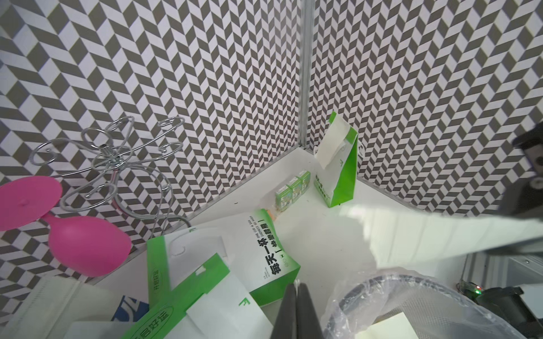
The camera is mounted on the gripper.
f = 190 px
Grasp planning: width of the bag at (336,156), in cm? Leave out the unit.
11.3

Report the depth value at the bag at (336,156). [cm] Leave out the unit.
52.0

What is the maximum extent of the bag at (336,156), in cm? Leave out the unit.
27.5

